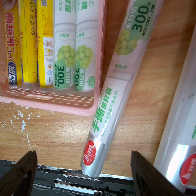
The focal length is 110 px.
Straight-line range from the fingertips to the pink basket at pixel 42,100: 5.3 inches.
